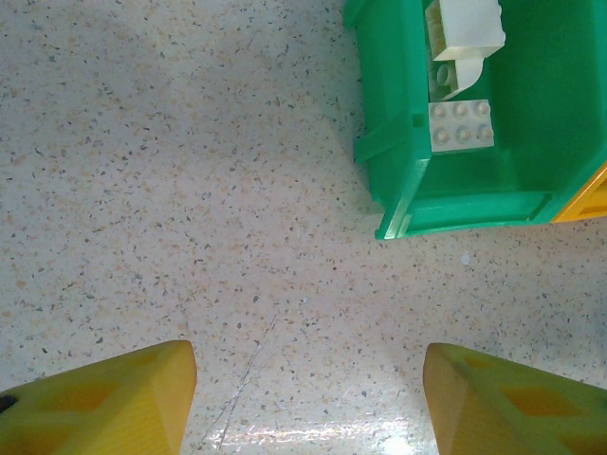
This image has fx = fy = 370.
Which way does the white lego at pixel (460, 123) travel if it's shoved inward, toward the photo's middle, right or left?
left
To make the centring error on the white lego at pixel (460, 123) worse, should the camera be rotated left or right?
left
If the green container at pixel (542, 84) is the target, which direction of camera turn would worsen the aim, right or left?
left
